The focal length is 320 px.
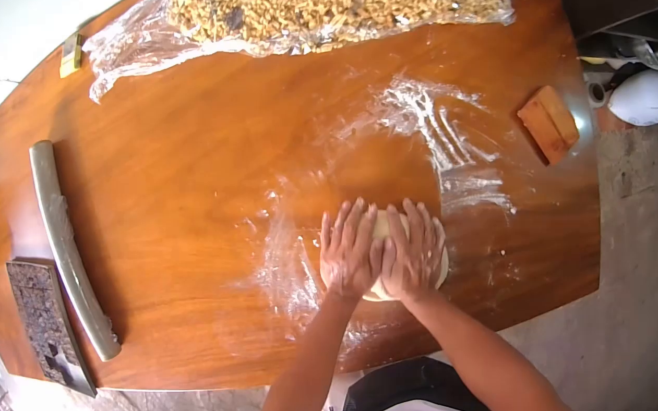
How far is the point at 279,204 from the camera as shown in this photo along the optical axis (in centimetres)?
55.4

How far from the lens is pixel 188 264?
22.97 inches

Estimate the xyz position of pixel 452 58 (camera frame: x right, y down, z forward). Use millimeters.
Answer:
(212, -268, 504)

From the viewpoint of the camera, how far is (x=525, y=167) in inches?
20.68

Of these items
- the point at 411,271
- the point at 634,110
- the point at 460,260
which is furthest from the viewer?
the point at 634,110

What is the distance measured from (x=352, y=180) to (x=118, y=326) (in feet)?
2.16

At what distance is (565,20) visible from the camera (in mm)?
468

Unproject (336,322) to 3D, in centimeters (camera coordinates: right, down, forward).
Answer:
(0.8, 17.0, 44.8)

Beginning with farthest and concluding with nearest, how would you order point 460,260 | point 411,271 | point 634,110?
point 634,110
point 460,260
point 411,271

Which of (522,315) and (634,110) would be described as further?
(634,110)

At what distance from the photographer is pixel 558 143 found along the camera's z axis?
49.6 centimetres

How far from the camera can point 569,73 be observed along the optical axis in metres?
0.49

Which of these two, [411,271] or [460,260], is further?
[460,260]

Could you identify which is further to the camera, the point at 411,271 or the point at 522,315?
the point at 522,315

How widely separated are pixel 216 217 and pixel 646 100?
1.81 metres

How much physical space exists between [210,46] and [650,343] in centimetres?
300.5

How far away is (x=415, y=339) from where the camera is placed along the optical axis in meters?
0.58

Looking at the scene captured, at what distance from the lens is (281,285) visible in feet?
1.90

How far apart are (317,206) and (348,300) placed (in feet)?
0.55

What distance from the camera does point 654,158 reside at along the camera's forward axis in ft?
3.93

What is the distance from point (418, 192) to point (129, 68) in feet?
2.00

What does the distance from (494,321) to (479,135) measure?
39.1 centimetres

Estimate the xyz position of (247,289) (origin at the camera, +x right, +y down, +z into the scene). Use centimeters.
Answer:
(-15.7, 15.6, 58.2)
